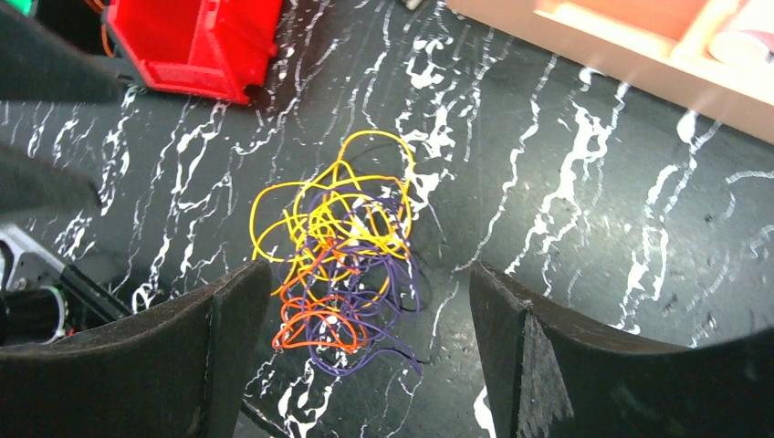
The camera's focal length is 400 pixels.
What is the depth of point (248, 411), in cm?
35.2
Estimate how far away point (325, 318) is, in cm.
32.3
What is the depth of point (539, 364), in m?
0.083
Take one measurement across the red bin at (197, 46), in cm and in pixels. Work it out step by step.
Physical size: about 13.9 cm
Opposite edges: (120, 52), (276, 52)
Apparent size = 276 - 120 = 156 px
